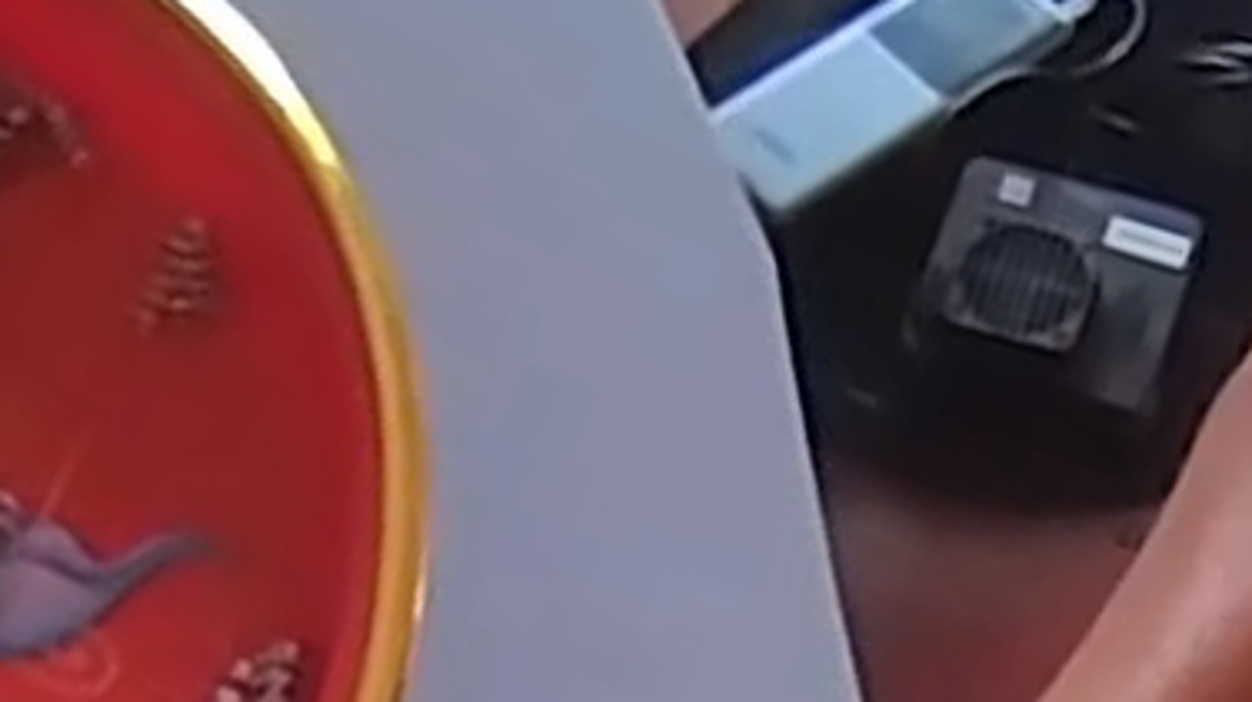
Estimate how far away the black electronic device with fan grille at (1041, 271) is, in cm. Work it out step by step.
Edges: (929, 252), (1176, 326)
Actual size ≈ 7.9 cm
Apparent size = √((1176 − 929)² + (326 − 252)²) = 258 px
Focal length ≈ 2450 px
Depth = focal length × actual size ÷ apparent size = 2450 × 7.9 ÷ 258 = 75.0 cm
